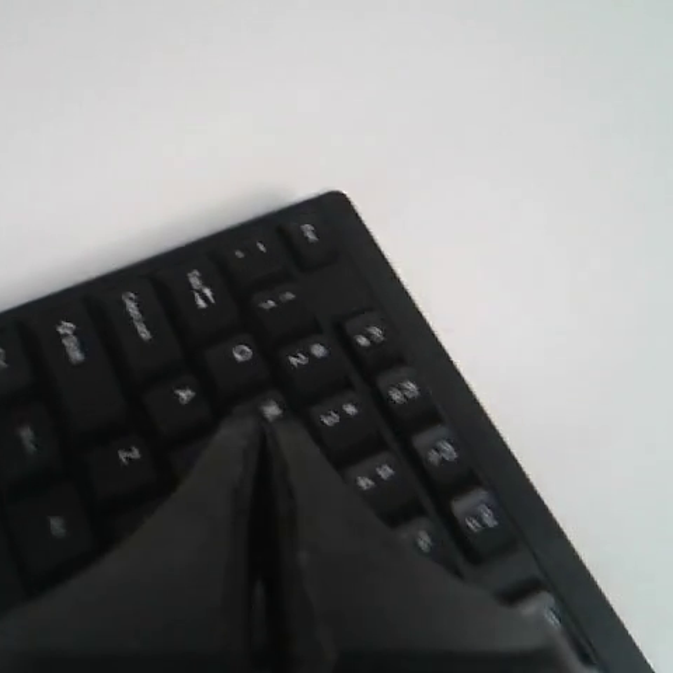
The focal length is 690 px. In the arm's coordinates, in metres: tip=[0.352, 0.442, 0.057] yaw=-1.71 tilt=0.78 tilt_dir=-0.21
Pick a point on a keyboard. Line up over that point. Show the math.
Keyboard: pixel (60, 412)
Spot straight below the gripper: (229, 544)
Error right in the image ≈ -0.046 m
Error up in the image ≈ 0.031 m
Image right, in the arm's axes = (cos(yaw), sin(yaw)) = (cos(-1.71), sin(-1.71)) = (-0.139, -0.990)
Image up, in the arm's axes = (-sin(yaw), cos(yaw)) = (0.990, -0.139)
Move = error right · image right + error up · image up = -0.046 · (-0.139, -0.990) + 0.031 · (0.990, -0.139) = (0.037, 0.041) m
New position = tip + move = (0.352, 0.442) + (0.037, 0.041) = (0.389, 0.483) m
Length of the move = √(0.037² + 0.041²) = 0.055 m
Lined up before the move (within 0.02 m)? 0.055 ≥ 0.02, so no
